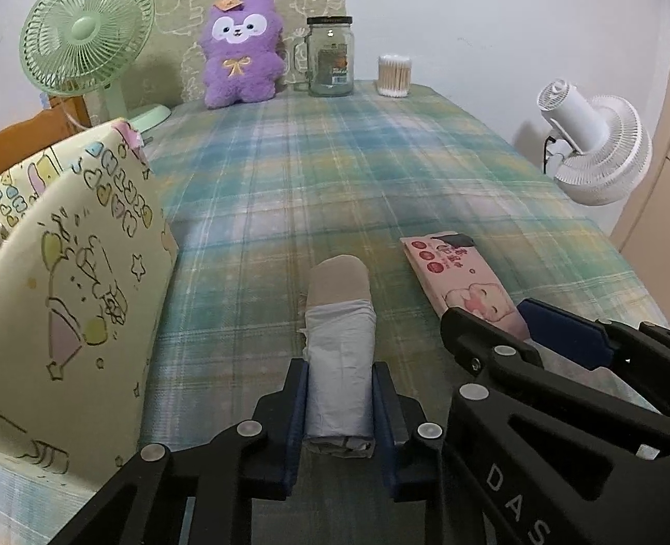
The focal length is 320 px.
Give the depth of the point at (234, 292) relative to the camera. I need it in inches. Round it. The depth of the point at (234, 292) is 7 inches.
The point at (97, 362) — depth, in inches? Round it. Measured from the camera, the point at (97, 362) is 3 inches away.
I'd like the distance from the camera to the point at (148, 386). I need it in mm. From the viewpoint of this photo, the point at (148, 386) is 126 millimetres away.
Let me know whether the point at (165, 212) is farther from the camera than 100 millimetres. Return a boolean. True
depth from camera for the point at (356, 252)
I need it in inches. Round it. The distance from the camera to the point at (356, 252) is 7 inches.
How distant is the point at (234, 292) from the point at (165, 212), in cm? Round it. distance from the point at (165, 212) to the point at (234, 292) is roughly 12 centimetres
